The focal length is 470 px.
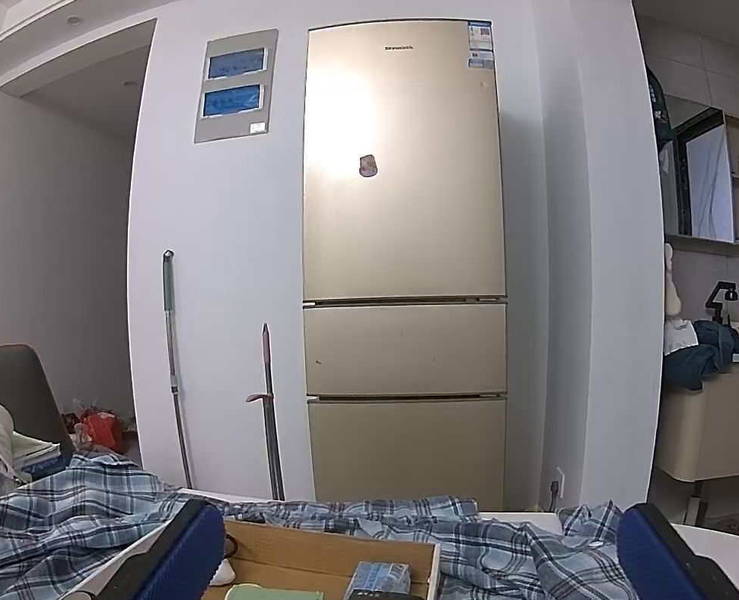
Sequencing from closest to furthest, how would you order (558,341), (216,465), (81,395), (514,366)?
(558,341) → (514,366) → (216,465) → (81,395)

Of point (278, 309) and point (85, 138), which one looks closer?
point (278, 309)

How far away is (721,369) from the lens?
1.077 meters

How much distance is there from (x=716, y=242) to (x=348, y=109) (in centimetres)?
148.3

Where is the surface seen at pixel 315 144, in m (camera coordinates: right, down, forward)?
(-0.149, -0.419, 1.201)

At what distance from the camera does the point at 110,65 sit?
221.7 centimetres

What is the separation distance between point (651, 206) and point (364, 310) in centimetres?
87.4

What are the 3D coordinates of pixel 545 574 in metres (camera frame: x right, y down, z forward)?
(0.121, 0.190, 0.269)

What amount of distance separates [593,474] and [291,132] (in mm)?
1599

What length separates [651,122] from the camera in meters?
1.159

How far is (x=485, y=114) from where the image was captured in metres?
1.149

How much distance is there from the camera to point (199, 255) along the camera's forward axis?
176.9 centimetres

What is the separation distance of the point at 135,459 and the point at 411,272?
7.682ft

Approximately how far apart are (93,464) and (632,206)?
137.5 centimetres

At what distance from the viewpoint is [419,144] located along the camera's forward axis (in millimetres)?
1169

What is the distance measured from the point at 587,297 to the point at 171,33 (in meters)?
2.087

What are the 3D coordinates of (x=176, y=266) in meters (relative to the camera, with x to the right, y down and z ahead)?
(-0.777, -0.153, 1.782)

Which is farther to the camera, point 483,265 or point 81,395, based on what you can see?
point 81,395

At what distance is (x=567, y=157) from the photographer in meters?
1.376

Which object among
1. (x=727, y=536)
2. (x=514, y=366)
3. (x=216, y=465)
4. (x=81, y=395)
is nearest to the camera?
(x=727, y=536)

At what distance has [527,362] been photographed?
1.639 m

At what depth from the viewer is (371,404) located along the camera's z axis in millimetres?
1179

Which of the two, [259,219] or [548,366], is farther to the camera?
[259,219]
